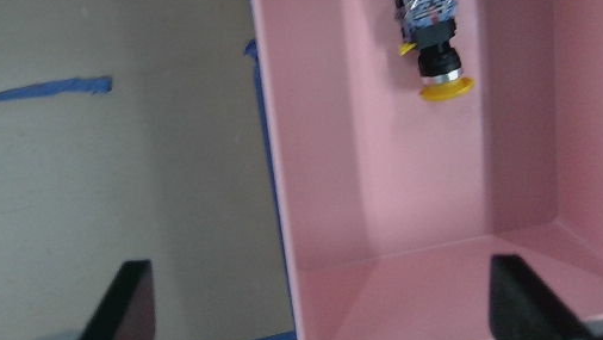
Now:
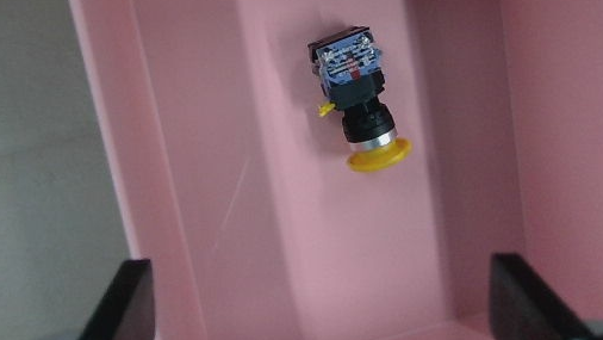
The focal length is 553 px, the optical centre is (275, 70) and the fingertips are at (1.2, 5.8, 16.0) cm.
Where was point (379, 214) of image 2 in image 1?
[439, 139]
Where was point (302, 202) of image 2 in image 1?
[376, 126]
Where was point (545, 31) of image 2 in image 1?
out of view
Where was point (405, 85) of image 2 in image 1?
[470, 32]
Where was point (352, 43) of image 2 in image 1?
out of view
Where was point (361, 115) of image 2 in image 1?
[436, 54]
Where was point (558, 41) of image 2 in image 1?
[602, 2]
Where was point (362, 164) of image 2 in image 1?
[432, 95]
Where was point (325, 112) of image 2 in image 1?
[406, 51]
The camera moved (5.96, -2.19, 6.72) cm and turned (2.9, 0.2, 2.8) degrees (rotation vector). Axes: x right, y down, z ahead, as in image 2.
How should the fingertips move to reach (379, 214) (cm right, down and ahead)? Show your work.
Same point in image 1: (439, 139)
Lens distortion: small
Without the rotation = (439, 139) rotated by (-2.9, -0.2, -2.8) degrees = (442, 159)
Shift in x = 442 - 379 = 63 px
Pixels from centre = 442 - 275 = 167 px
Depth = (focal length · move right - pixels from centre · move ahead) / shift = (553 · 5.96 - 167 · 6.72) / 63 = (3295.88 - 1122.24) / 63 = 2173.64 / 63 = 34.5 cm
Right of the camera = (x - centre x) · depth / focal length = (379 - 275) · 34.5 / 553 = 6.5 cm
Down from the camera = (y - centre y) · depth / focal length = (214 - 70) · 34.5 / 553 = 9.0 cm
Offset = (right, down, depth) - fingertips = (6.5, 9.0, 34.5) - (1.2, 5.8, 16.0) = (5.3, 3.2, 18.5) cm
If I closed now, would that point be between the fingertips? no
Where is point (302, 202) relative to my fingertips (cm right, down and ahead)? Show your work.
Same point in image 1: (376, 126)
Lens distortion: small
Without the rotation = (376, 126) rotated by (-2.9, -0.2, -2.8) degrees = (378, 149)
Shift in x = 378 - 302 = 76 px
Pixels from centre = 378 - 275 = 103 px
Depth = (focal length · move right - pixels from centre · move ahead) / shift = (553 · 5.96 - 103 · 6.72) / 76 = (3295.88 - 692.16) / 76 = 2603.72 / 76 = 34.3 cm
Right of the camera = (x - centre x) · depth / focal length = (302 - 275) · 34.3 / 553 = 1.7 cm
Down from the camera = (y - centre y) · depth / focal length = (202 - 70) · 34.3 / 553 = 8.2 cm
Offset = (right, down, depth) - fingertips = (1.7, 8.2, 34.3) - (1.2, 5.8, 16.0) = (0.5, 2.4, 18.3) cm
If I closed now, would that point be between the fingertips? no
